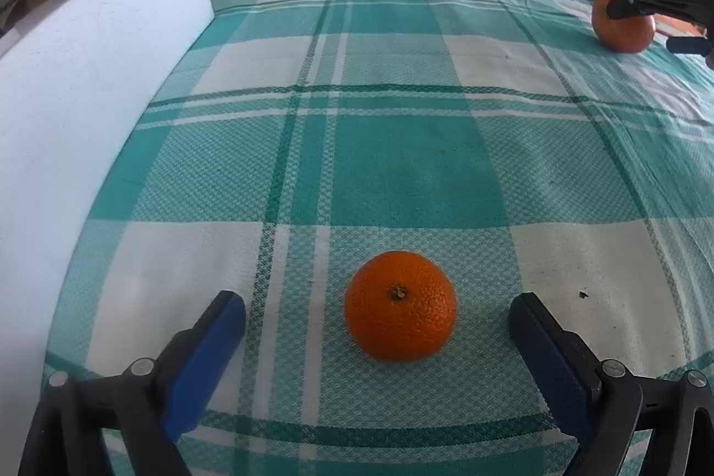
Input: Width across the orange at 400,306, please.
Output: about 1.3 inches
